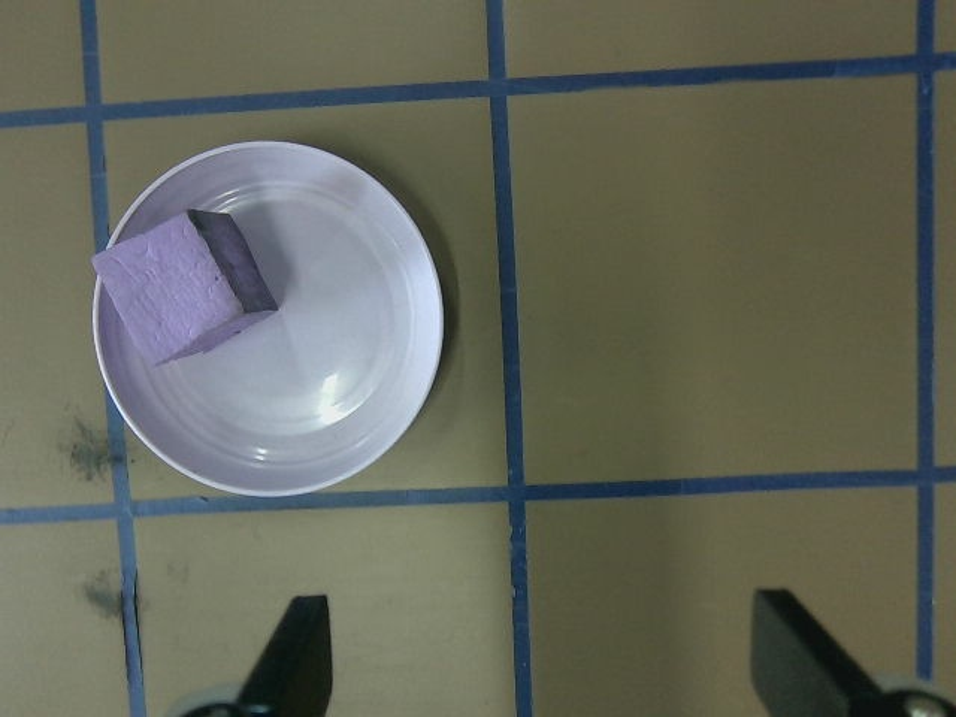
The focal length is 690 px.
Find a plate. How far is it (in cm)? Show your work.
Location: (344, 374)
Opposite edges: (267, 142), (267, 495)
Apparent size = 495 - 142 = 353 px
Actual size ≈ 19.7 cm
Distance from the camera = focal length × actual size / apparent size = 690 × 19.7 / 353 = 38.5 cm
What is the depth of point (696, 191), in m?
0.40
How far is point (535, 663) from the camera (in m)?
0.42
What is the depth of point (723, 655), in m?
0.41
